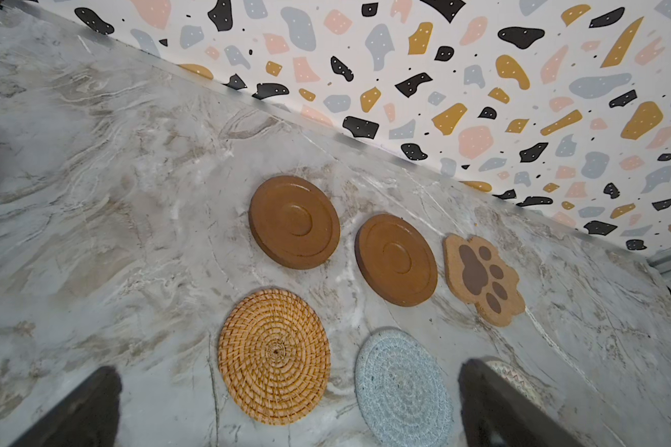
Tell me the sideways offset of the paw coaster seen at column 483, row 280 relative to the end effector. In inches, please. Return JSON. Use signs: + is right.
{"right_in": 10.4}
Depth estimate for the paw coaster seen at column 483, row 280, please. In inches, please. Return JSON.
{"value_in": 17.9}
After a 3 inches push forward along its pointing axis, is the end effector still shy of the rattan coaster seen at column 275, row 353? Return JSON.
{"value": true}
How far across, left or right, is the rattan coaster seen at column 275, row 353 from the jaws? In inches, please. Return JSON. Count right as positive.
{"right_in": -0.4}
